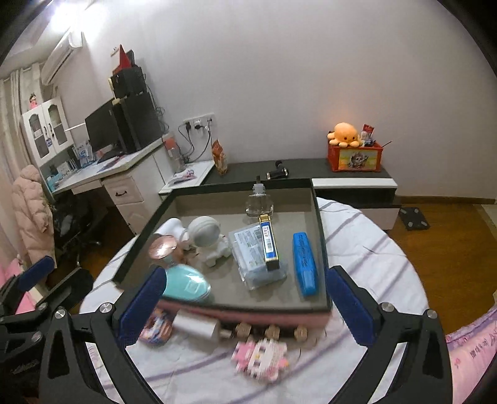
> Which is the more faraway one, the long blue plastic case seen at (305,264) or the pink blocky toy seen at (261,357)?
I'd go with the long blue plastic case.
